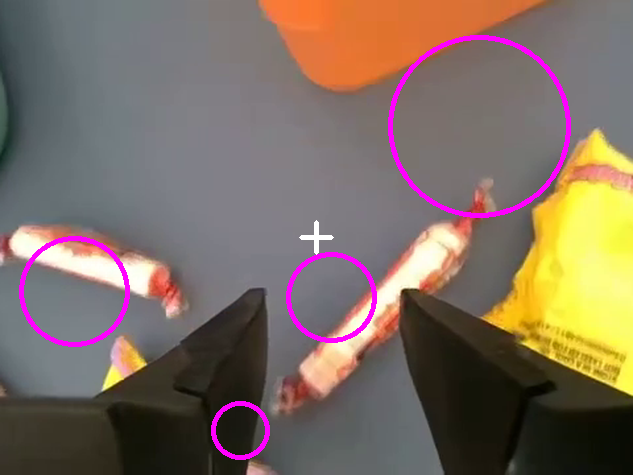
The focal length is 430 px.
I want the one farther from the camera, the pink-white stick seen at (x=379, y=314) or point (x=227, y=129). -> point (x=227, y=129)
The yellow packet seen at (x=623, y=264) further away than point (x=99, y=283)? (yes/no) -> no
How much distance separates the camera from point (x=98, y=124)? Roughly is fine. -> 171mm
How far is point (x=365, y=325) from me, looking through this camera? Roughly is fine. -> 126mm
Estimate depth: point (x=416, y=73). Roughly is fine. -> 151mm
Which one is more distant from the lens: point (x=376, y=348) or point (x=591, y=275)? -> point (x=376, y=348)
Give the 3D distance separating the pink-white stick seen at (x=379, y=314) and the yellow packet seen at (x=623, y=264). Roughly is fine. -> 63mm
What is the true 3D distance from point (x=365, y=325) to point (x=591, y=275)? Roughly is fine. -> 60mm
